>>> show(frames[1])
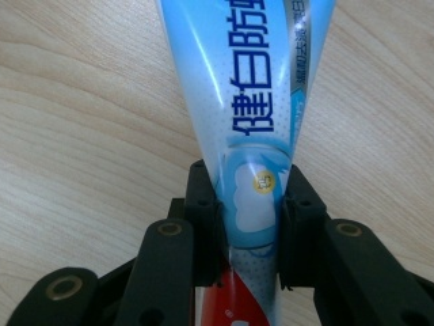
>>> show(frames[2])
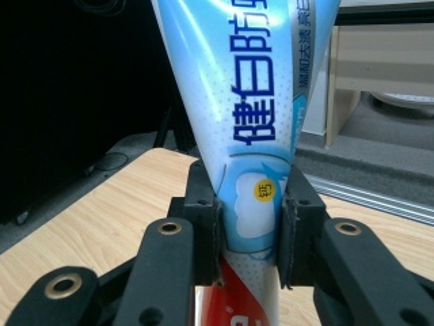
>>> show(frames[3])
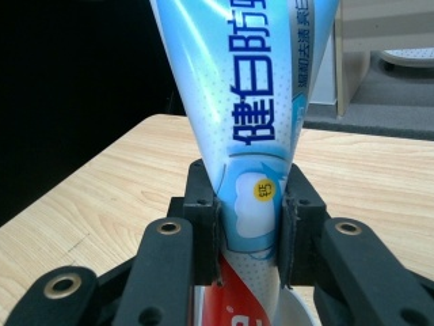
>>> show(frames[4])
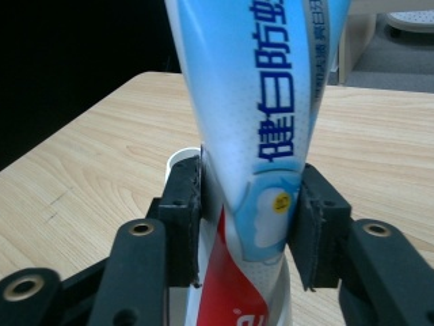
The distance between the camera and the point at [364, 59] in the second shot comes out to 1223 millimeters.
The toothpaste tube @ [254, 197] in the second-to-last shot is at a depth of 80 millimeters.
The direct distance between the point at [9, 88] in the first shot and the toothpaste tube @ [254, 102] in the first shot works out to 137 millimeters.
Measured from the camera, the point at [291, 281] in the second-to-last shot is 81 millimeters away.
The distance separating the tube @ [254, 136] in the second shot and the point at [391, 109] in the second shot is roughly 1926 millimeters.
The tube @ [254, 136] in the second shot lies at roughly 76 millimeters from the camera.
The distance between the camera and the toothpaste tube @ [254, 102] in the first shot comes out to 75 millimeters.
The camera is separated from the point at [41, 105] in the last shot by 1071 millimeters.
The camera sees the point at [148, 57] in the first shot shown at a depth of 146 millimeters.
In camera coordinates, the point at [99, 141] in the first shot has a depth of 151 millimeters.
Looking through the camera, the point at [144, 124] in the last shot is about 400 millimeters away.
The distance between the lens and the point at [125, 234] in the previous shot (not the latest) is 325 millimeters.
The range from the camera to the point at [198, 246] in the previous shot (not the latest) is 78 millimeters.
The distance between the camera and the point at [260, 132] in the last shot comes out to 73 millimeters.
